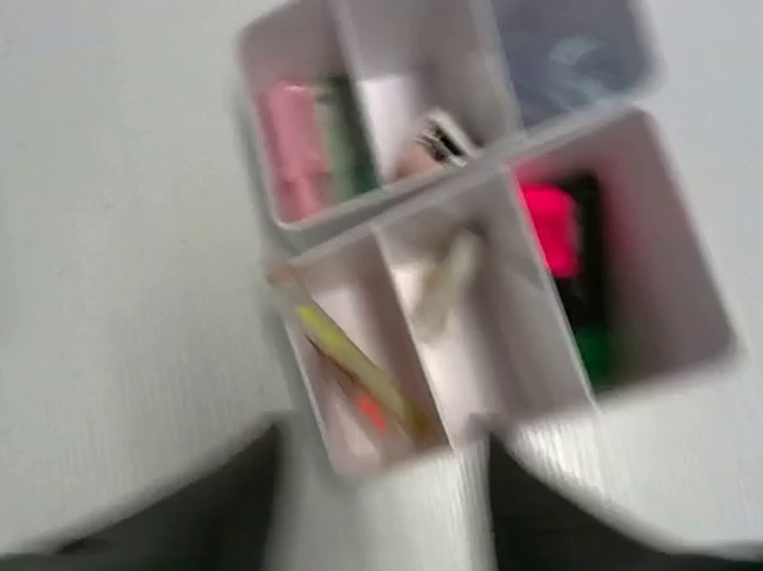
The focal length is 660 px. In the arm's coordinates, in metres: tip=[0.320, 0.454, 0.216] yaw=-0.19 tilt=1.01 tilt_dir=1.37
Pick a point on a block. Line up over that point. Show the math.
Block: at (558, 229)
Going straight down, the gripper lands at: (387, 432)
Offset right in the picture ≈ 0.068 m
Offset up in the picture ≈ 0.083 m
Picture right, in the arm's axes = (cos(yaw), sin(yaw)) = (cos(-0.19), sin(-0.19)) = (0.982, -0.189)
Picture up, in the arm's axes = (-sin(yaw), cos(yaw)) = (0.189, 0.982)
Move = offset right × picture right + offset up × picture up = 0.068 × (0.982, -0.189) + 0.083 × (0.189, 0.982) = (0.082, 0.069) m
Target = tip + move = (0.320, 0.454) + (0.082, 0.069) = (0.402, 0.523) m
Length of the move = √(0.082² + 0.069²) = 0.107 m
Lined up before moving (within 0.02 m)? 0.107 ≥ 0.02, so no
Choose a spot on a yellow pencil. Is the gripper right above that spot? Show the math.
Yellow pencil: at (361, 369)
Going straight down, the gripper lands at: (387, 432)
Offset right in the picture ≈ -0.013 m
Offset up in the picture ≈ 0.028 m
Picture right, in the arm's axes = (cos(yaw), sin(yaw)) = (cos(-0.19), sin(-0.19)) = (0.982, -0.189)
Picture up, in the arm's axes = (-sin(yaw), cos(yaw)) = (0.189, 0.982)
Move = offset right × picture right + offset up × picture up = -0.013 × (0.982, -0.189) + 0.028 × (0.189, 0.982) = (-0.007, 0.030) m
Target = tip + move = (0.320, 0.454) + (-0.007, 0.030) = (0.313, 0.484) m
Length of the move = √((-0.007)² + 0.030²) = 0.031 m
Lined up (within 0.02 m)? 0.031 ≥ 0.02, so no
